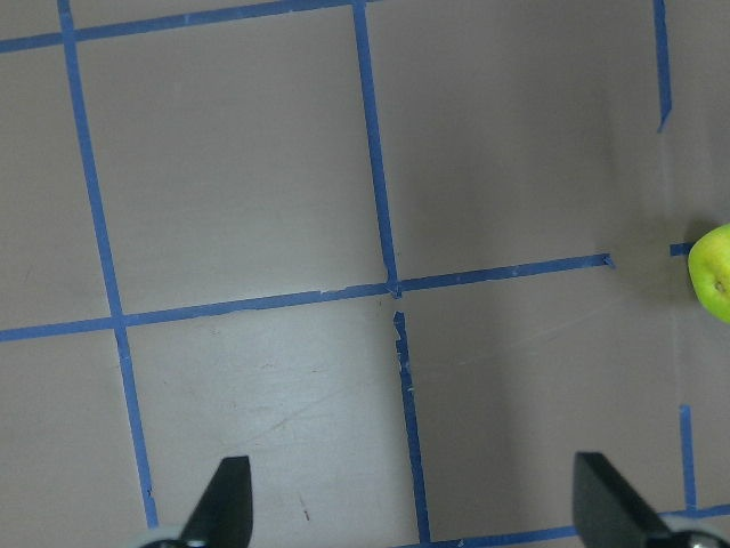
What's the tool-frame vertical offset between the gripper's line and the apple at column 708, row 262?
up: 3.9 centimetres
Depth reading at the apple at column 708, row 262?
approx. 41.3 centimetres
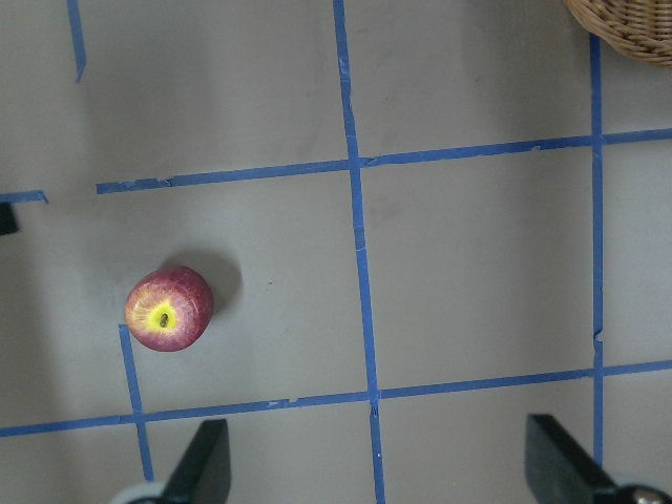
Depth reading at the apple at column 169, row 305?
approx. 42.8 centimetres
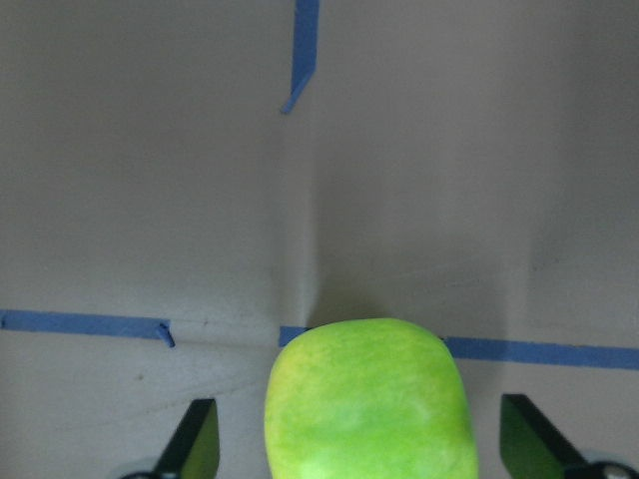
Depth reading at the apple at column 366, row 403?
approx. 15.3 centimetres
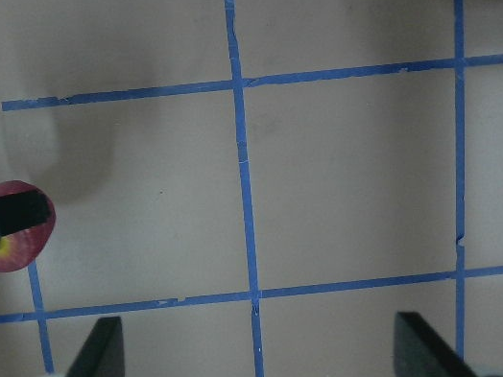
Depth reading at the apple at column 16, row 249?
approx. 36.9 centimetres
